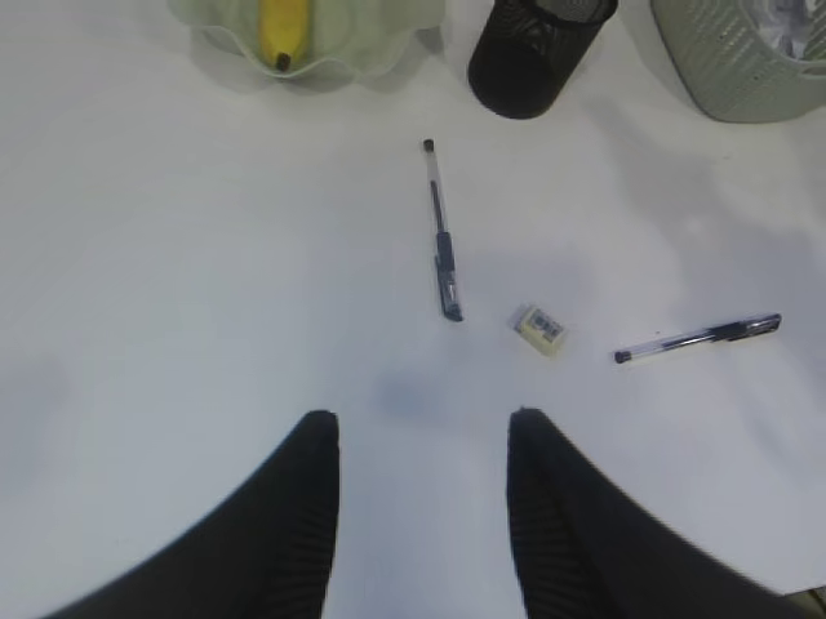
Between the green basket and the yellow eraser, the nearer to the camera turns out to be the yellow eraser.
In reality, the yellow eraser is 3.2 centimeters wide.
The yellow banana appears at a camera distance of 43.9 centimeters.
